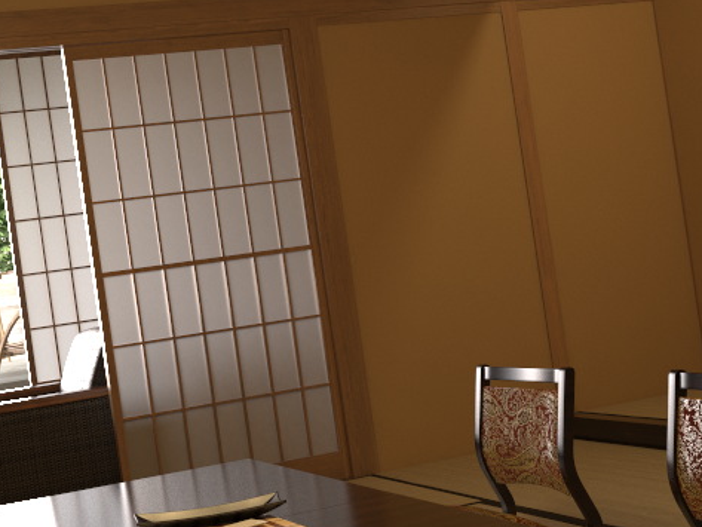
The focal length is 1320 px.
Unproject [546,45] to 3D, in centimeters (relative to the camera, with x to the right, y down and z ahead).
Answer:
(89, -100, 617)

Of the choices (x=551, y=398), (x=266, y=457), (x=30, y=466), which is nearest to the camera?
(x=551, y=398)

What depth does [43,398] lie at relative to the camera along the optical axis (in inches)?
214

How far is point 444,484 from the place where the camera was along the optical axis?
522cm

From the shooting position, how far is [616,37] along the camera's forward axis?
20.8 ft

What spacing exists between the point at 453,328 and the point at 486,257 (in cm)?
36

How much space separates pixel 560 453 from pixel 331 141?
2320 millimetres

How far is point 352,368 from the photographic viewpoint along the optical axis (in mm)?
5654

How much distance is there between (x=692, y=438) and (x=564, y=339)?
9.37 feet

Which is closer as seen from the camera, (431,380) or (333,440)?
(431,380)

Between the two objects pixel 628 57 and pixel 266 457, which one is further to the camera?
pixel 266 457

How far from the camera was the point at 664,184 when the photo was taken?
252 inches

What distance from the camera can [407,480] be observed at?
17.8 feet

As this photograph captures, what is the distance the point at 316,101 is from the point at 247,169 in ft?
11.6

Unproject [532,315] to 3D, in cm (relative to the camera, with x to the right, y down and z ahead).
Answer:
(81, 23, 605)

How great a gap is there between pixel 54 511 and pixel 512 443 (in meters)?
1.37

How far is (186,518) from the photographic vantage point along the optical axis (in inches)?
118

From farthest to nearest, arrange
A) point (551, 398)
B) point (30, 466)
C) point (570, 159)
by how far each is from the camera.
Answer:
point (570, 159)
point (30, 466)
point (551, 398)

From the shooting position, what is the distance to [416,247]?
582 cm

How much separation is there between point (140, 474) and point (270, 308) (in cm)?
166

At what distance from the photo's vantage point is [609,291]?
6.23m

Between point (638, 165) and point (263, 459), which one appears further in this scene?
point (263, 459)

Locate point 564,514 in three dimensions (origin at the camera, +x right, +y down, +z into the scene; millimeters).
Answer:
(690, 818, 4399)
